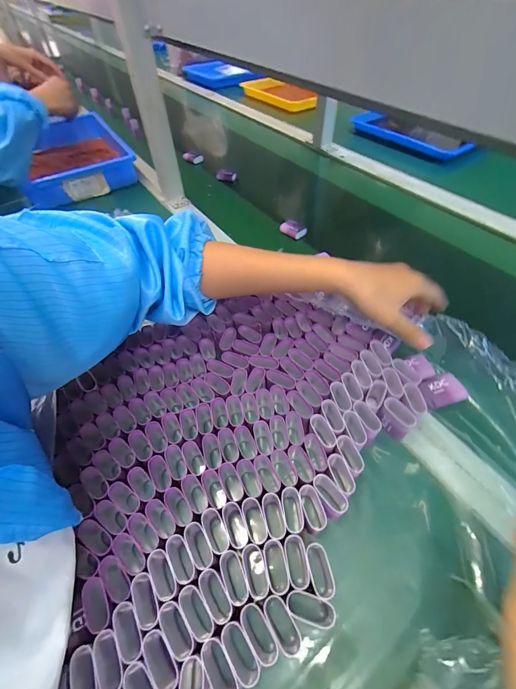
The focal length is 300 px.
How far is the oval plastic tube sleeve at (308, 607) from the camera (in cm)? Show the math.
Endpoints: (286, 598), (335, 621)
True span ≈ 4.1 cm
Apparent span = √((335 - 286)² + (621 - 598)²) = 54 px
Distance from the camera = focal length · true span / apparent span = 300 · 4.1 / 54 = 22.8 cm
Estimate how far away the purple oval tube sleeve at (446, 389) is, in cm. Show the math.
Endpoints: (423, 397), (461, 383)
True span ≈ 4.8 cm
Apparent span = √((461 - 423)² + (397 - 383)²) = 40 px
Distance from the camera = focal length · true span / apparent span = 300 · 4.8 / 40 = 36.0 cm
